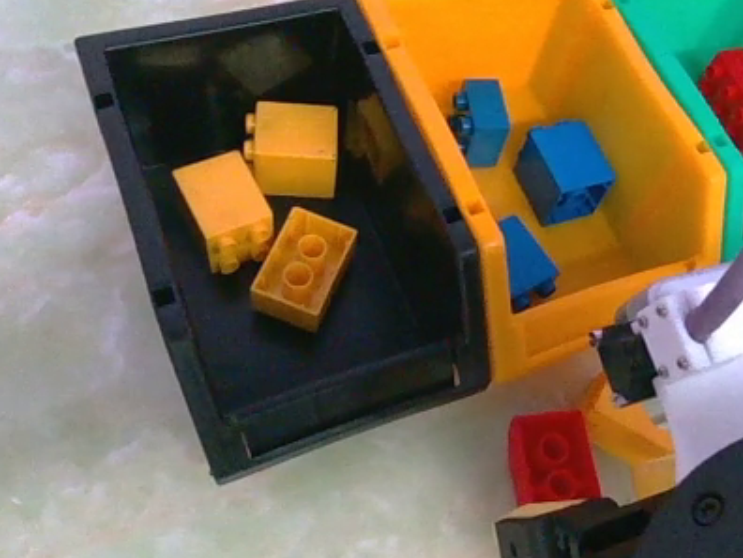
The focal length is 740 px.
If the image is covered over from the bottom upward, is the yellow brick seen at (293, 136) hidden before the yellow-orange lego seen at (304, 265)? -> no
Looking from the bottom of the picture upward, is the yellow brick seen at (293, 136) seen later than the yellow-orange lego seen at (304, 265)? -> yes
